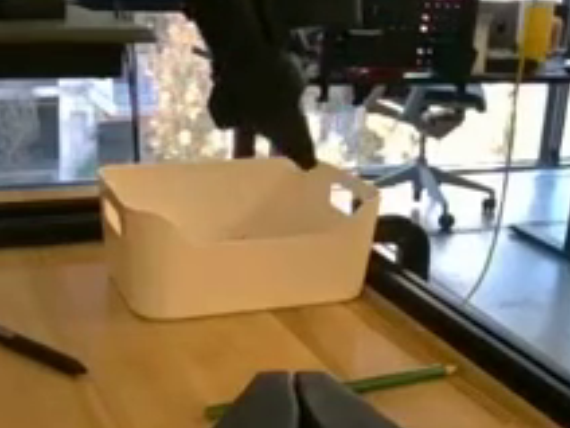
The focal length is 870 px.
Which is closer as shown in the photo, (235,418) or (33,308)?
(235,418)

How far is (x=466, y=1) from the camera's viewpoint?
2.56 metres

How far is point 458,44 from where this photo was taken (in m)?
2.60

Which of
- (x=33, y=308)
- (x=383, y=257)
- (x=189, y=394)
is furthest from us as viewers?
(x=383, y=257)

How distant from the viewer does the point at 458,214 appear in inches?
149.53

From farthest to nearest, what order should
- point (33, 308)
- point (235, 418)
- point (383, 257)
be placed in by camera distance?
point (383, 257)
point (33, 308)
point (235, 418)

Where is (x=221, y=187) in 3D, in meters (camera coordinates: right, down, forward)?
(-0.057, -0.023, 0.772)

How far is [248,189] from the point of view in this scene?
0.78 m

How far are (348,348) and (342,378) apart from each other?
0.05 metres

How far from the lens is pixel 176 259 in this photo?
0.58 metres

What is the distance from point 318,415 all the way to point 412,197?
145.93 inches

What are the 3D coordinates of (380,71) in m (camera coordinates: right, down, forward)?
(0.270, -0.410, 2.578)

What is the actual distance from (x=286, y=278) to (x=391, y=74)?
203.4cm

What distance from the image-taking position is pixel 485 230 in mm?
3643

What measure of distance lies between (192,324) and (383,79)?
2070 mm

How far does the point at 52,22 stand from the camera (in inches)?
45.70

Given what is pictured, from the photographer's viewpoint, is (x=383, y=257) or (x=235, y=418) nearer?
(x=235, y=418)

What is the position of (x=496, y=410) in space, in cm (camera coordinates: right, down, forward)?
(12.1, 11.4, 51.0)

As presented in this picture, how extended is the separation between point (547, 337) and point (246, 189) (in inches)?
81.40

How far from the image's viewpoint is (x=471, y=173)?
13.307ft

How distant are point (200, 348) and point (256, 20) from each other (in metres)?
0.23

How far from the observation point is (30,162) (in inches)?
134.57
